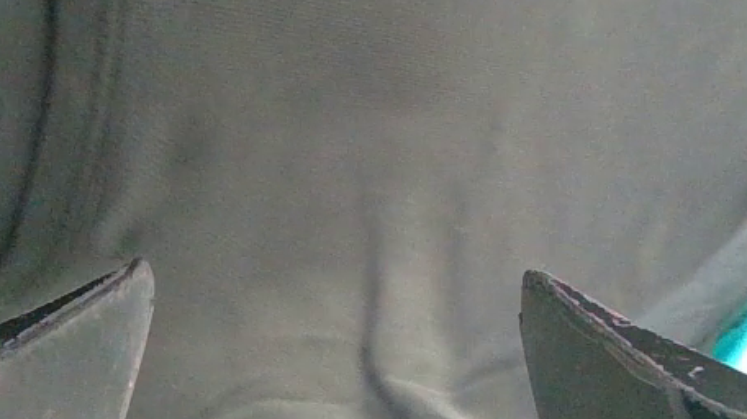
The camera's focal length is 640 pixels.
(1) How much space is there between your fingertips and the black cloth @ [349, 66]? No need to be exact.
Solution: 2 in
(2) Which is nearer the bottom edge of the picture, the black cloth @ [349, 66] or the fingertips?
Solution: the fingertips
